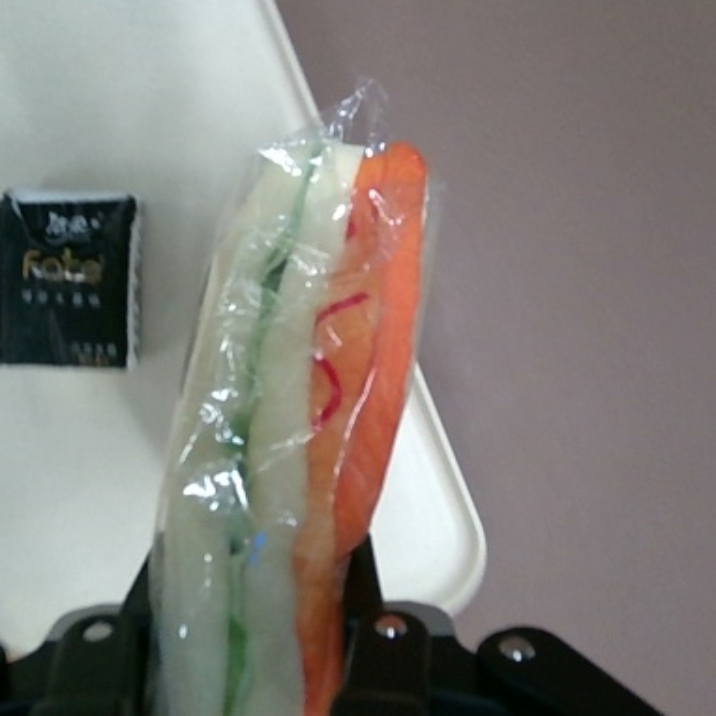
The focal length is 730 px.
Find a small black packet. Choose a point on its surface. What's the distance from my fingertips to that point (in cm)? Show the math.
Where the fingertips would meet: at (268, 564), depth ~ 15.5 cm
Small black packet: at (70, 244), depth ~ 29.0 cm
Ahead = object depth - fingertip depth = 29.0 - 15.5 = 13.5 cm
Right of the fingertips ~ -8.8 cm
Down from the fingertips ~ -8.2 cm
Distance = sqrt(ahead**2 + right**2 + down**2) = sqrt(13.5**2 + (-8.8)**2 + (-8.2)**2) = 18.1 cm
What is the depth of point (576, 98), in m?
0.328
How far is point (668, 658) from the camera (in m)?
0.347
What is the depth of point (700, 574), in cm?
34.5
